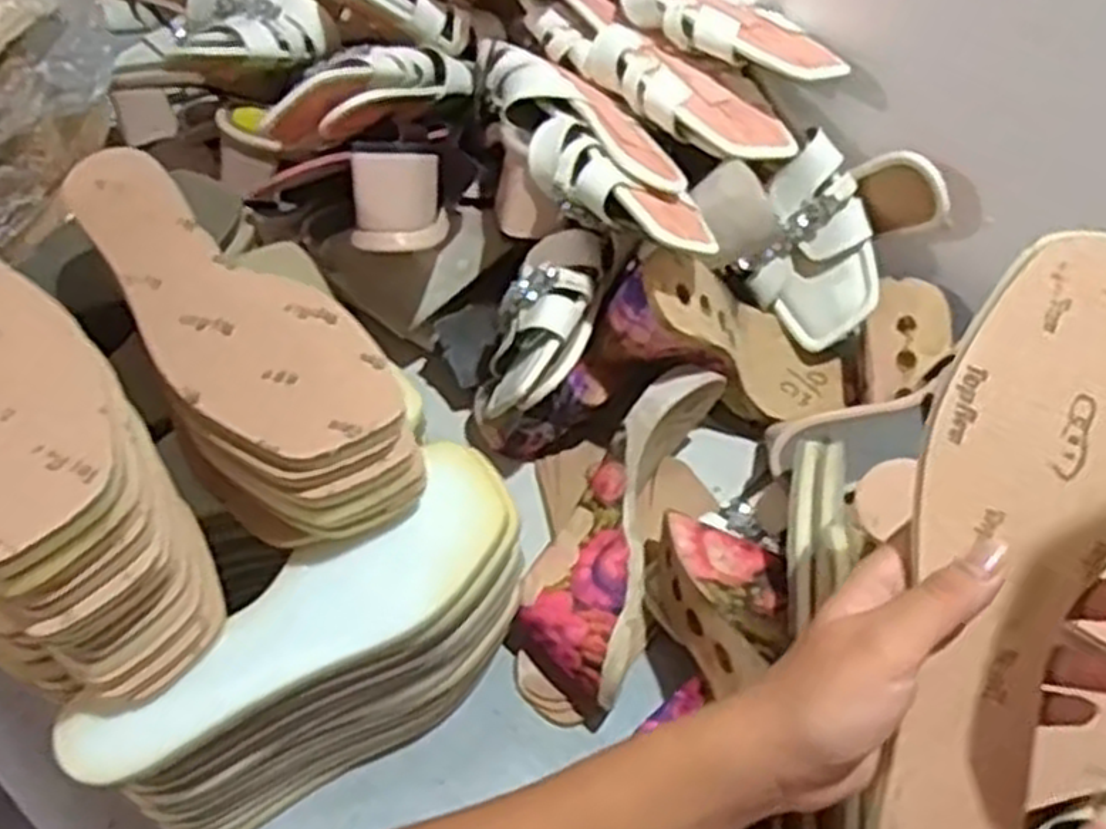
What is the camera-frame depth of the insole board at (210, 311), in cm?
47.9
